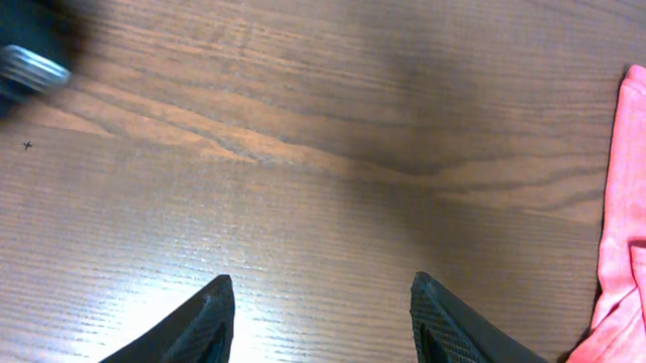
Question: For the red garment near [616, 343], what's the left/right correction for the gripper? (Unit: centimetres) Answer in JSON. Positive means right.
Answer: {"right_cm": 22.3}

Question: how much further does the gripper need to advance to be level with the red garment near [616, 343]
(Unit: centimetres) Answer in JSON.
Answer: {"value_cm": 10.2}

